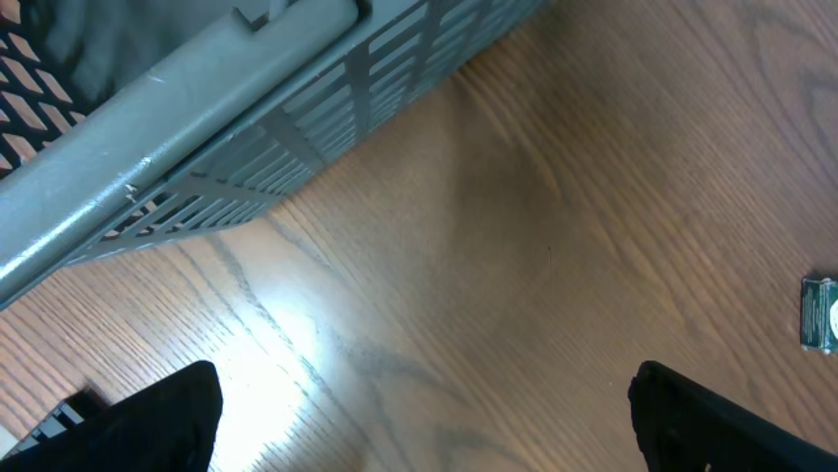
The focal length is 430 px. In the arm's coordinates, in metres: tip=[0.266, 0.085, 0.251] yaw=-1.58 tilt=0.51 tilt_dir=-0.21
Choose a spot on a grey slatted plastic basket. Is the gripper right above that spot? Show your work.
Grey slatted plastic basket: at (240, 72)
Going straight down, the gripper lands at: (384, 289)
Error right in the image ≈ -0.037 m
Error up in the image ≈ 0.065 m
Image right, in the arm's axes = (cos(yaw), sin(yaw)) = (cos(-1.58), sin(-1.58)) = (-0.009, -1.000)
Image up, in the arm's axes = (-sin(yaw), cos(yaw)) = (1.000, -0.009)
Move = error right × image right + error up × image up = -0.037 × (-0.009, -1.000) + 0.065 × (1.000, -0.009) = (0.065, 0.036) m
New position = tip + move = (0.266, 0.085) + (0.065, 0.036) = (0.331, 0.121) m
Distance to move = √(0.065² + 0.036²) = 0.074 m
Lined up (within 0.02 m)? 0.074 ≥ 0.02, so no
